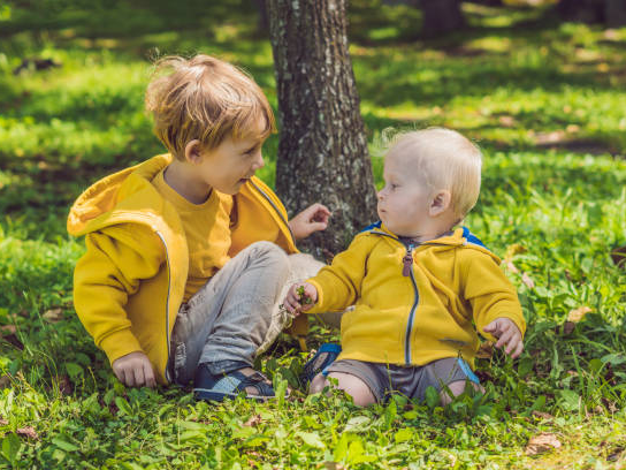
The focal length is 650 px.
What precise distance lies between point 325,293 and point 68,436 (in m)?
1.10

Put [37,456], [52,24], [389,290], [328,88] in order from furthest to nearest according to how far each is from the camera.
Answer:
[52,24] > [328,88] > [389,290] > [37,456]

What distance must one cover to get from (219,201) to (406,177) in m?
0.89

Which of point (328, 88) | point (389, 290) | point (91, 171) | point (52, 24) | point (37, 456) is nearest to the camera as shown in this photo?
point (37, 456)

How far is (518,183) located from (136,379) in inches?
135

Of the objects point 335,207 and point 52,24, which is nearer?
point 335,207

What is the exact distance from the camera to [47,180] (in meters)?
5.81

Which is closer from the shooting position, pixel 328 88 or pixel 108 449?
pixel 108 449

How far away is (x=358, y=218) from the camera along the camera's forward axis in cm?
379

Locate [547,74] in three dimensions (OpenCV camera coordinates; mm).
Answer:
(3635, -2492, 10123)

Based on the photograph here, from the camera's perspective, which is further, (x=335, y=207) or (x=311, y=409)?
(x=335, y=207)

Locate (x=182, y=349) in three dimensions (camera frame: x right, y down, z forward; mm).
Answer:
(-552, 484, 2766)

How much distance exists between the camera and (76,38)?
13.6m

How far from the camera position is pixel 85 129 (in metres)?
7.01

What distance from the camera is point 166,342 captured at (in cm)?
264

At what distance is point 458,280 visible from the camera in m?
2.59

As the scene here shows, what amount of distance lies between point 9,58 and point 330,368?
31.7 feet

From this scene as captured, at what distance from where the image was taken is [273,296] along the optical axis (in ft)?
9.34

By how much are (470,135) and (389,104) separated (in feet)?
6.38

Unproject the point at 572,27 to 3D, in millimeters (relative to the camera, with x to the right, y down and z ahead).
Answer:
(5556, -4447, 13961)

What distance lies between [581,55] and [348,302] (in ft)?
35.0

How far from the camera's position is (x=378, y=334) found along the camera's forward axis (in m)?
2.57

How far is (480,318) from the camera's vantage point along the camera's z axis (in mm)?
2497
